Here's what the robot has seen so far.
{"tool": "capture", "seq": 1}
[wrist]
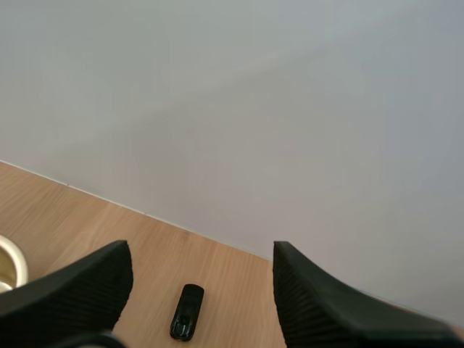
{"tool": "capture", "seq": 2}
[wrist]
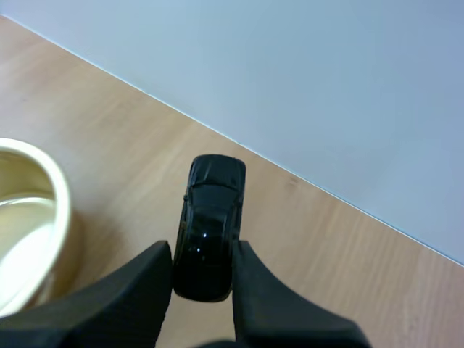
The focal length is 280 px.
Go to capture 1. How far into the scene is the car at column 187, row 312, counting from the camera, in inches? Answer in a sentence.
Along the camera's viewing axis, the car at column 187, row 312 is 13 in out.
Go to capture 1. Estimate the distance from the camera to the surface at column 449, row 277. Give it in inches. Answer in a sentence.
The z-distance from the camera to the surface at column 449, row 277 is 13 in.
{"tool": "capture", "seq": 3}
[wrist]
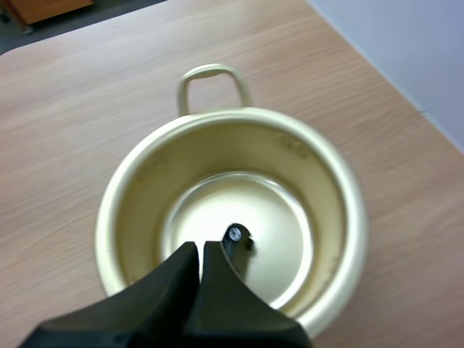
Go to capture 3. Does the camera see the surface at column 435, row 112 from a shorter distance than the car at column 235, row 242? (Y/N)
N
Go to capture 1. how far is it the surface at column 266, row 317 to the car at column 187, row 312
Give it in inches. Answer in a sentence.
The Euclidean distance from the surface at column 266, row 317 to the car at column 187, row 312 measures 4 in.
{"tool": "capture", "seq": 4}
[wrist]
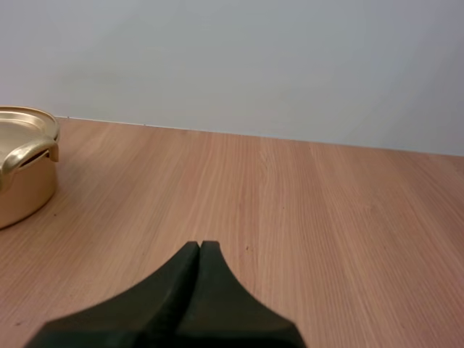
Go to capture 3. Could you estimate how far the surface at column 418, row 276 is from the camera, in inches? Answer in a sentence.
The surface at column 418, row 276 is at a depth of 8 in.
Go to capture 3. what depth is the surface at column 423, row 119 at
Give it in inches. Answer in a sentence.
The distance from the camera to the surface at column 423, row 119 is 11 in.
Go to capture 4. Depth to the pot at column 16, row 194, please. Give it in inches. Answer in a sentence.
Looking through the camera, the pot at column 16, row 194 is about 10 in away.
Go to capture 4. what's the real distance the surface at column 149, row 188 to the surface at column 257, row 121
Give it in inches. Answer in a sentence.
The distance of the surface at column 149, row 188 from the surface at column 257, row 121 is about 9 in.
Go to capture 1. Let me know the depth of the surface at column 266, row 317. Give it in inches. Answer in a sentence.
Along the camera's viewing axis, the surface at column 266, row 317 is 14 in out.
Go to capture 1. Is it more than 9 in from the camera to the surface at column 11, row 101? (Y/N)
Y
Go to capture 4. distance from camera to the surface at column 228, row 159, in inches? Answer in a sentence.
The photo places the surface at column 228, row 159 at a depth of 17 in.
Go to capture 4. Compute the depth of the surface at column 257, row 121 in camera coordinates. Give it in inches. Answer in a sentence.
The photo places the surface at column 257, row 121 at a depth of 19 in.
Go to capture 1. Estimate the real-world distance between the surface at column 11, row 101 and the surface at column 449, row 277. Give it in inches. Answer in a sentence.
The surface at column 11, row 101 and the surface at column 449, row 277 sit about 24 in from each other.
